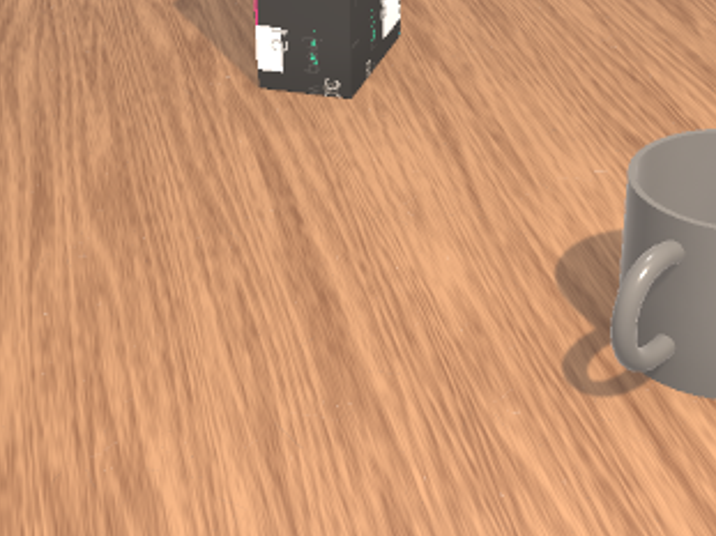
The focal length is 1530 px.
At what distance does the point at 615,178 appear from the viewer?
0.822 m

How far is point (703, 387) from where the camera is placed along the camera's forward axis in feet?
2.155

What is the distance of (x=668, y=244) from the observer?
0.625m

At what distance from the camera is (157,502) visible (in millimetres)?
604
